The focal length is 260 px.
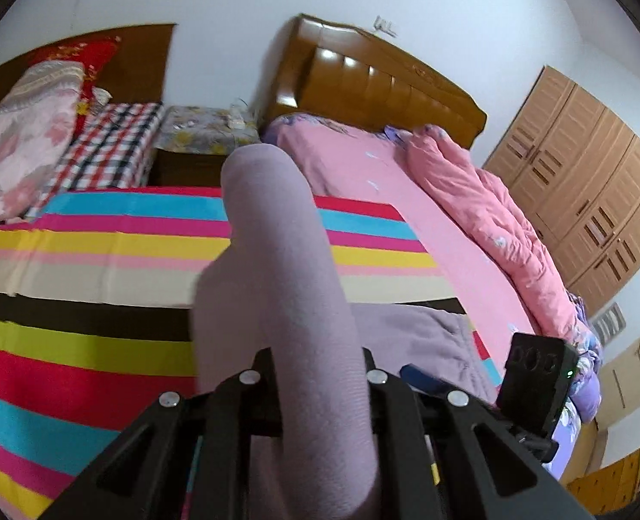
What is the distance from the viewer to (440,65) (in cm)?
140.6

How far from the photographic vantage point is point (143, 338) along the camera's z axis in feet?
0.817

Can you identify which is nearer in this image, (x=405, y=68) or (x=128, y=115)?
(x=128, y=115)

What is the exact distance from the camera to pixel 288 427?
0.213 ft

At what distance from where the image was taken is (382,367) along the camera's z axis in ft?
1.057

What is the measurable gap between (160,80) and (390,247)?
4.633ft

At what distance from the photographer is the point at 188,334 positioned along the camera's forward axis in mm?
278

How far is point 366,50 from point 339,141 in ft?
2.202

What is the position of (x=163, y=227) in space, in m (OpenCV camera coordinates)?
(-0.246, -0.051, 0.367)

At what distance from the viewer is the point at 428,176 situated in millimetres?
1142

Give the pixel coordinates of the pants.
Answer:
[291, 289]

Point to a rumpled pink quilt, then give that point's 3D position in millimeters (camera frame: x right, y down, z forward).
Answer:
[498,220], at (810, -179, 1003)

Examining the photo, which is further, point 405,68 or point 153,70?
point 405,68

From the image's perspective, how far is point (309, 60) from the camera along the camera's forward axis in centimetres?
112.3

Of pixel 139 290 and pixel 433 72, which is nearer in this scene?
pixel 139 290

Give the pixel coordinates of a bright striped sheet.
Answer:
(81,246)

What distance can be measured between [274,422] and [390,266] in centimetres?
46.4

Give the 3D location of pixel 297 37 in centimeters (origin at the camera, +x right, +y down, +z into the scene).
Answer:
(-10.9, -114.8, 100.7)

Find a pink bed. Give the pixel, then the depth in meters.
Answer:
(403, 203), 0.957 meters

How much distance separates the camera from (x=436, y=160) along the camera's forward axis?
1.120m

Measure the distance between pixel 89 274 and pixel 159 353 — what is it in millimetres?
161

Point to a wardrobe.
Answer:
(583,186)
